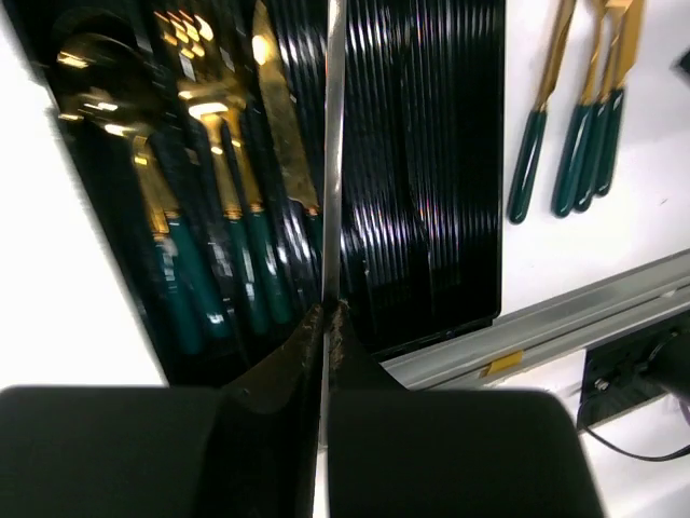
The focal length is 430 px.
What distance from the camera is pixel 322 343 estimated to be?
0.109 m

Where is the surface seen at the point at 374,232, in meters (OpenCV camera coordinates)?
(0.020, -0.021, 0.287)

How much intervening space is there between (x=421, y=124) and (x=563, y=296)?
219 millimetres

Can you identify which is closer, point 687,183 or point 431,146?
point 431,146

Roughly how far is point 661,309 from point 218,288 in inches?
16.74

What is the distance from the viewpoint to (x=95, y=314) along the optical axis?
26.0 centimetres

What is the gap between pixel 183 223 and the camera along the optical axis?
243mm

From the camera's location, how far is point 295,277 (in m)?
0.279

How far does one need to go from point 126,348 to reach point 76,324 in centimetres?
3.3

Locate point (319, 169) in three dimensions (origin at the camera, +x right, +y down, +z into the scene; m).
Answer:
(-0.015, -0.056, 0.258)

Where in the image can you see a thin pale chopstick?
(334, 130)

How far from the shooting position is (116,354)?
0.901 ft

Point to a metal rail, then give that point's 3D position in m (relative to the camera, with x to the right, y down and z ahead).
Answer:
(582,313), at (0.224, 0.048, 0.396)

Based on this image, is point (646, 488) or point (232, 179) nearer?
point (232, 179)

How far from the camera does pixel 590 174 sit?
31.9 centimetres

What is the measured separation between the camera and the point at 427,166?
279 millimetres

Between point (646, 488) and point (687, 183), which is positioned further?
point (646, 488)

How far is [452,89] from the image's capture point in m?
0.261

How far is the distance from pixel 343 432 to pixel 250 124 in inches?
9.08
